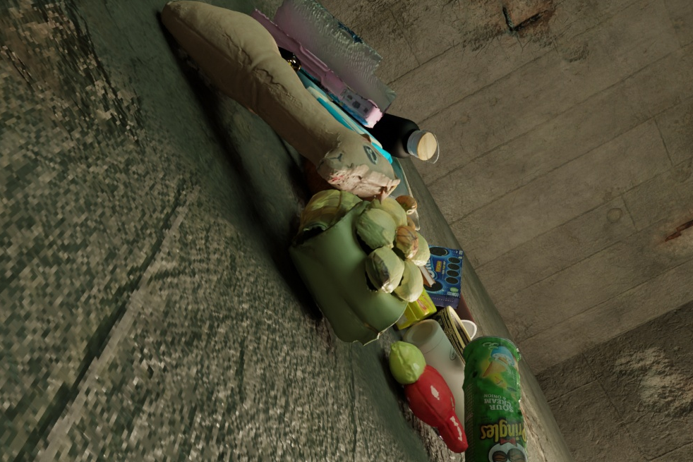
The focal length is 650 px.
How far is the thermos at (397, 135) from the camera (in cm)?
101.7
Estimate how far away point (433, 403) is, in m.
0.667
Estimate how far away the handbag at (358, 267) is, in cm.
59.5
